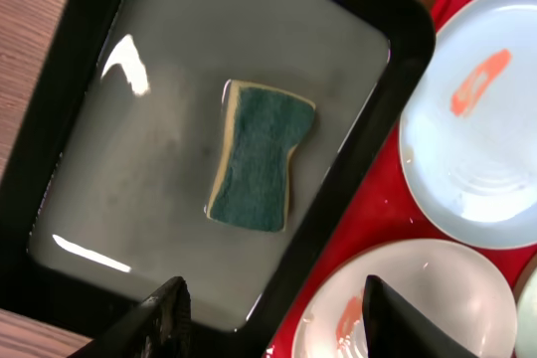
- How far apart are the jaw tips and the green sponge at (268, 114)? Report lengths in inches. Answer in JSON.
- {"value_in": 4.8}
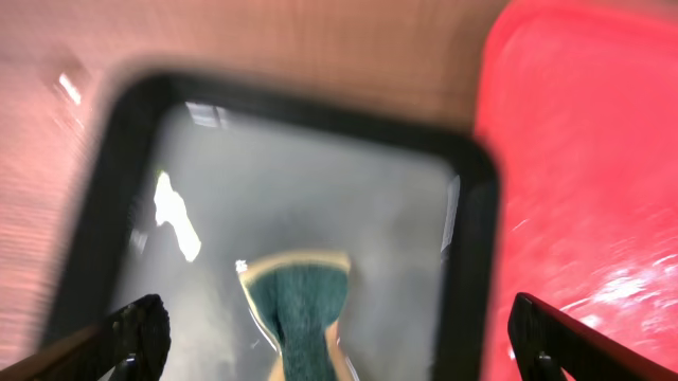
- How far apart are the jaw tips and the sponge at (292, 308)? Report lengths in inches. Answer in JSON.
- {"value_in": 2.8}
